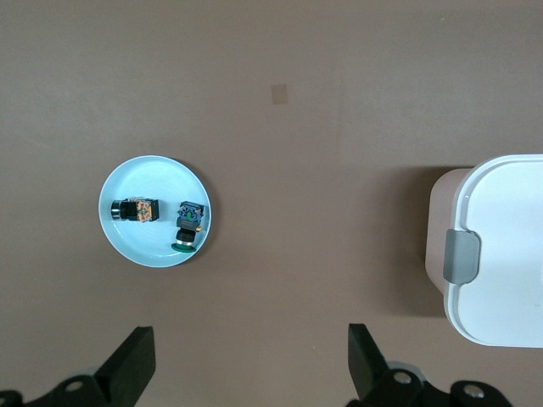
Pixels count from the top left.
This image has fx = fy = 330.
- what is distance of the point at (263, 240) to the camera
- 54.7 cm
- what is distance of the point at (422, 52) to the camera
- 49.0 cm
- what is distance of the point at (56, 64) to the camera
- 51.5 cm
